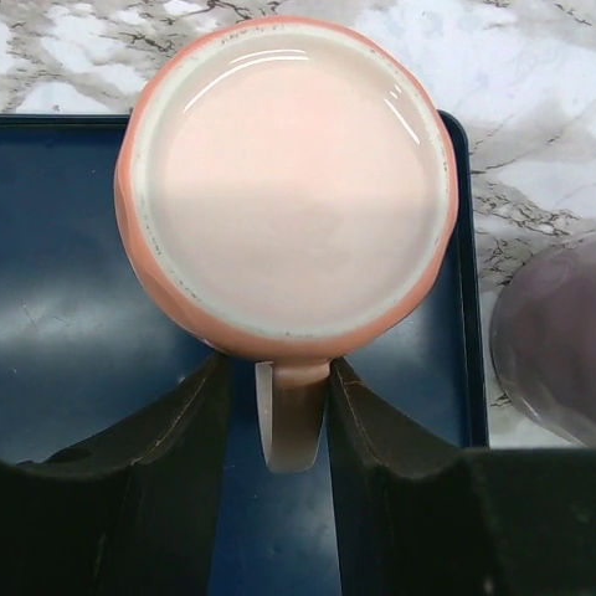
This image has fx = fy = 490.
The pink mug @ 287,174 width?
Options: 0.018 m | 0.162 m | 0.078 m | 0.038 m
0.078 m

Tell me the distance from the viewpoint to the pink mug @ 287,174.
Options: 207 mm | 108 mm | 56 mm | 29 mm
108 mm

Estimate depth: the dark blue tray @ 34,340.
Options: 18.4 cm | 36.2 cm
18.4 cm

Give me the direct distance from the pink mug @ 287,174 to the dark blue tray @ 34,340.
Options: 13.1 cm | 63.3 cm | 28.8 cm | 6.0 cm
13.1 cm

